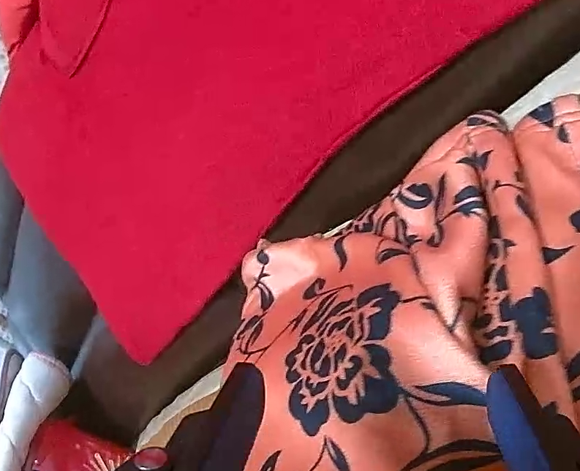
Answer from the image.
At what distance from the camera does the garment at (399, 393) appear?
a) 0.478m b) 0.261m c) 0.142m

c)

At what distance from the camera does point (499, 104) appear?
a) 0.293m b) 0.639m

a)

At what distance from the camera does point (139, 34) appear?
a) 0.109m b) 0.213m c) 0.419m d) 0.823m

c)

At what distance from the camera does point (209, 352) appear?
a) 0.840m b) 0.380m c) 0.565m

c)

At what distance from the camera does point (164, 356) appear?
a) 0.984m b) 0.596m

b)

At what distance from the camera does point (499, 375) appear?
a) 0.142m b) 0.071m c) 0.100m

c)

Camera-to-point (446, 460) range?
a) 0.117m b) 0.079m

a)

